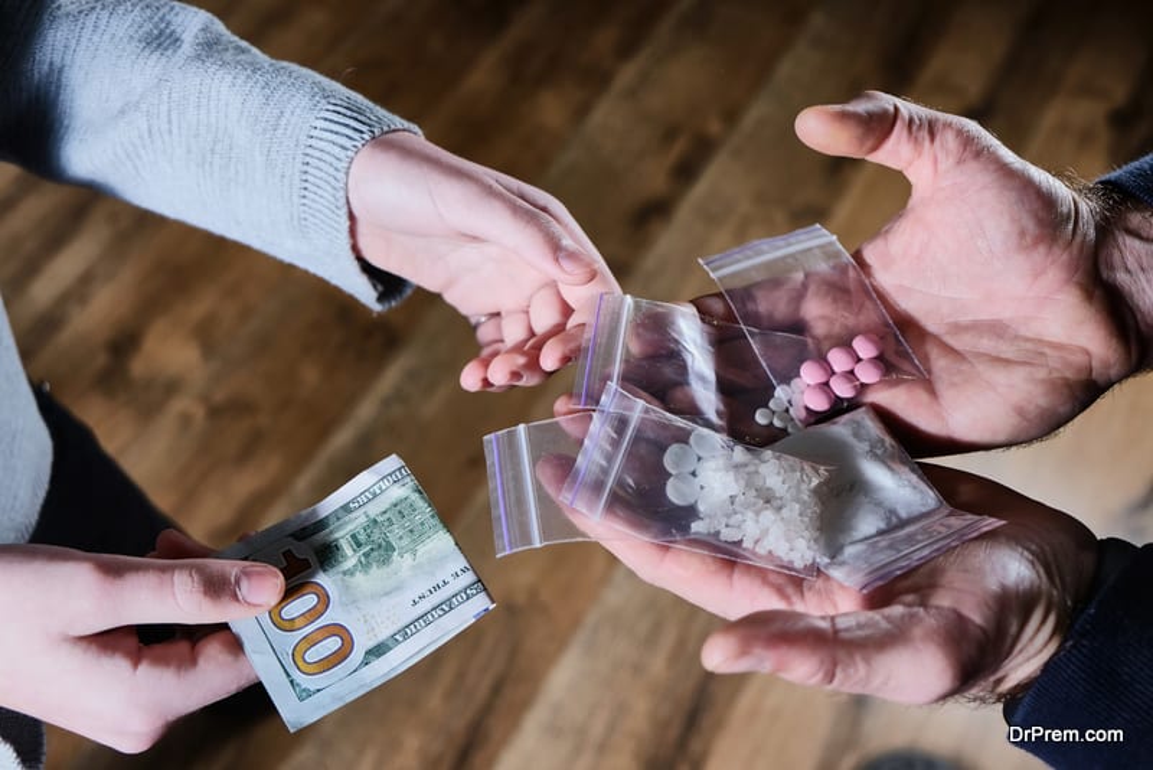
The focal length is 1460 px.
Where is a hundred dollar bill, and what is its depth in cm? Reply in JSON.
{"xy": [355, 593], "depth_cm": 51.8}
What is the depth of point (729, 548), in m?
0.50
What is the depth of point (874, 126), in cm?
50.4
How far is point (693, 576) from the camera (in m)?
0.50
